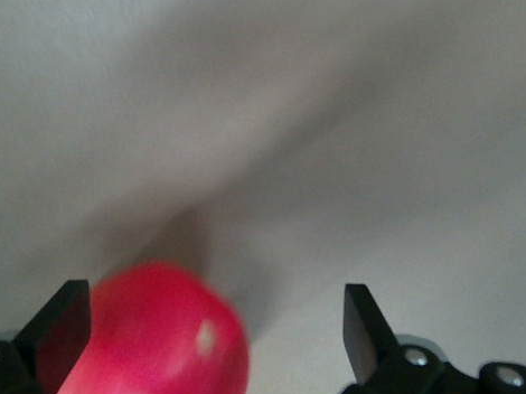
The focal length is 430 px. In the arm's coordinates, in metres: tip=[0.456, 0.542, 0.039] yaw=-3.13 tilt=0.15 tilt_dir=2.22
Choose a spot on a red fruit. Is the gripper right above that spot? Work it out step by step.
Red fruit: pixel (168, 341)
Going straight down, the gripper lands at: (217, 238)
Offset right in the picture: about -0.020 m
Offset up in the picture: about -0.017 m
Picture right, in the arm's axes = (cos(yaw), sin(yaw)) = (cos(-3.13), sin(-3.13)) = (-1.000, -0.012)
Picture up, in the arm's axes = (-sin(yaw), cos(yaw)) = (0.012, -1.000)
Move = offset right * picture right + offset up * picture up = -0.020 * (-1.000, -0.012) + (-0.017) * (0.012, -1.000) = (0.020, 0.017) m
Target = tip + move = (0.456, 0.542) + (0.020, 0.017) = (0.476, 0.559) m
Length of the move = sqrt(0.020^2 + 0.017^2) = 0.026 m
Lined up (within 0.02 m)? 0.026 >= 0.02, so no
